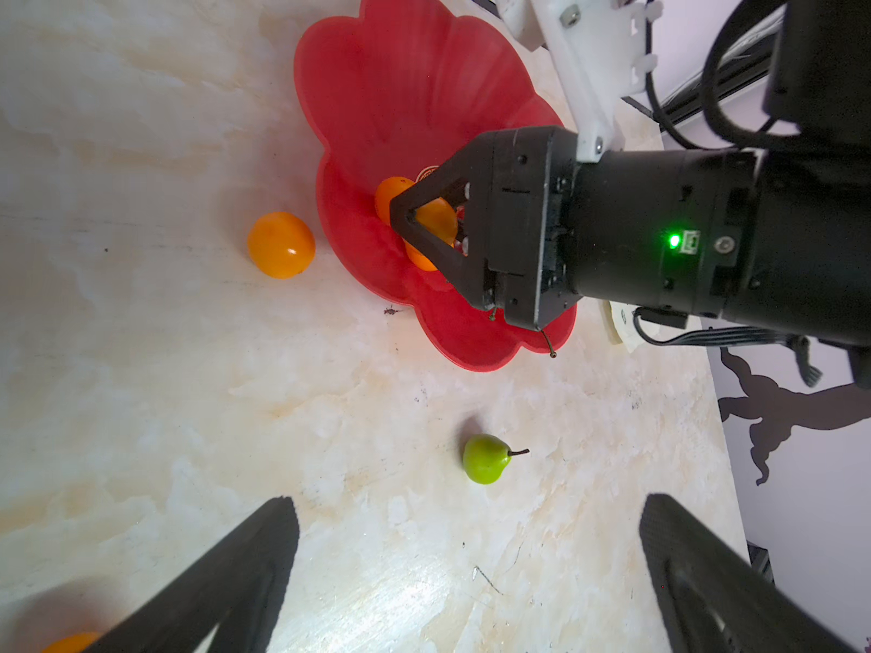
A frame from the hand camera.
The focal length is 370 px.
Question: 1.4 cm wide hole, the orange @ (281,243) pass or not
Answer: nope

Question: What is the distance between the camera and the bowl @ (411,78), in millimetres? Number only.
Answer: 263

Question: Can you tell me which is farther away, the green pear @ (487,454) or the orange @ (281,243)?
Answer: green pear

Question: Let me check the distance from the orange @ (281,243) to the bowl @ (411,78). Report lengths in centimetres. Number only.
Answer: 15.6

